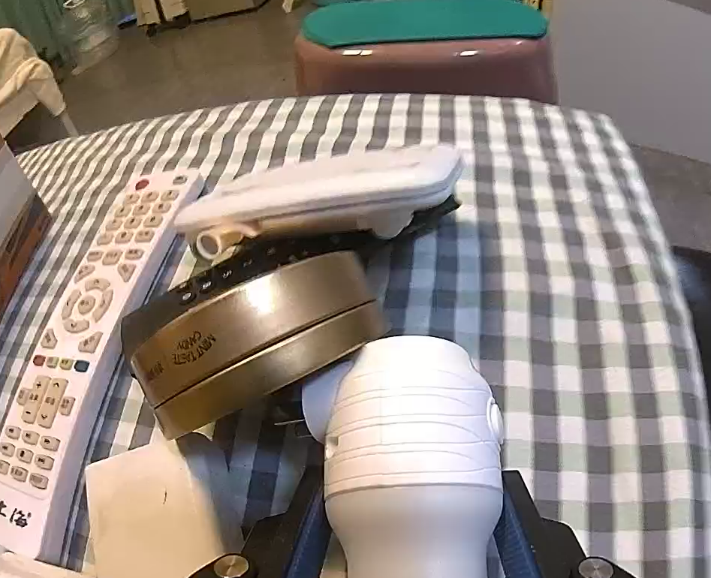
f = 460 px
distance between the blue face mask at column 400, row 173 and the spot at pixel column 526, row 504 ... No blue face mask in view.
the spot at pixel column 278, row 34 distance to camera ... 183.5cm.
